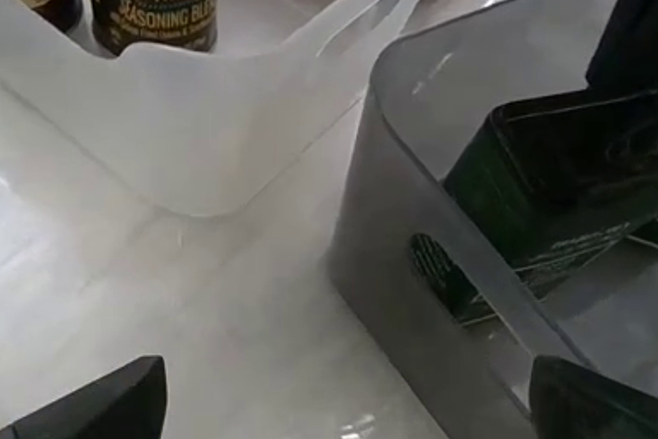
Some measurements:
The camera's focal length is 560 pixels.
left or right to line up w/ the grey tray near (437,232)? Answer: Pretty sure it's right.
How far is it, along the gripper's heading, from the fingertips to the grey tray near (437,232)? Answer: 2.9 cm more.
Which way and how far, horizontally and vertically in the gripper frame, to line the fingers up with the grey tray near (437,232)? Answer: Shift 2.1 cm right and 2.4 cm up.
